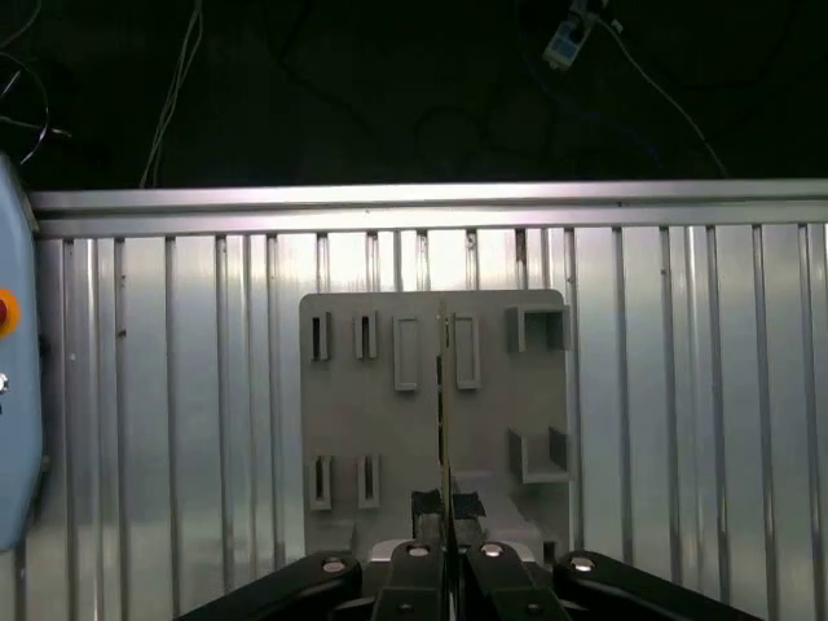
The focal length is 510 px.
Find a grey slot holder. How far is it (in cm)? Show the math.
Pixel: (467, 326)
Opposite edges: (466, 313), (468, 389)
Size in pixels = sqrt((468 - 466)^2 + (389 - 313)^2) = 76 px
True size ≈ 5.8 cm
Distance from the camera = focal length * true size / size in pixels = 510 * 5.8 / 76 = 38.9 cm
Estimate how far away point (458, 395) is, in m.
0.398
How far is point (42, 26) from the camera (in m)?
1.230
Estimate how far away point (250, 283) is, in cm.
40.5
